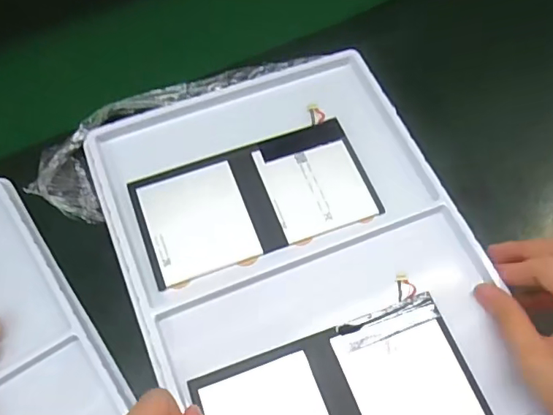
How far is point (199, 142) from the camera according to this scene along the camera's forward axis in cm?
41.9

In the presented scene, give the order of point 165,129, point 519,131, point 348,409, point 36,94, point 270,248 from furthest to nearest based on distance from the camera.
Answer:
point 36,94, point 519,131, point 165,129, point 270,248, point 348,409

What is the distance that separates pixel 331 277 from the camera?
0.464 metres

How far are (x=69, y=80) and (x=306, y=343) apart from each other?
107.3 centimetres

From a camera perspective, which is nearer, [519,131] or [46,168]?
[46,168]

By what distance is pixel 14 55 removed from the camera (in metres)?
1.143

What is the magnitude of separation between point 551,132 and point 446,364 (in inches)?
19.55

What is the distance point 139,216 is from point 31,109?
36.60 inches

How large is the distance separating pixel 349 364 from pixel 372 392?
23 mm

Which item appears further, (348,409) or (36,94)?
(36,94)

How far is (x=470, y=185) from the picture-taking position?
79.1 centimetres

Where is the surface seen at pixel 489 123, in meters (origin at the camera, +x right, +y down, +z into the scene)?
(0.306, -0.121, 0.765)

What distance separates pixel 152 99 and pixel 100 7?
83.9cm

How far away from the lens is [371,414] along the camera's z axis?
0.325m

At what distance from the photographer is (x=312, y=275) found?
46.3 cm

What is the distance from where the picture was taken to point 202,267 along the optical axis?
369 mm

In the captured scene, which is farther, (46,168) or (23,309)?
(46,168)

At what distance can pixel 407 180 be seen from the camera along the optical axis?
15.99 inches

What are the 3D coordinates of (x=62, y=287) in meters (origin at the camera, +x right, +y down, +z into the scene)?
(-0.169, 0.063, 0.405)

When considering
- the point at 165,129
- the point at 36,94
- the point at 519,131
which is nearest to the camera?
the point at 165,129

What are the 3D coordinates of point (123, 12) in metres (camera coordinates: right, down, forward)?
(-0.351, -0.443, 1.216)

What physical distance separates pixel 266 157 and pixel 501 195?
49.0 cm

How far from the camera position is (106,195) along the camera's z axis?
0.386m
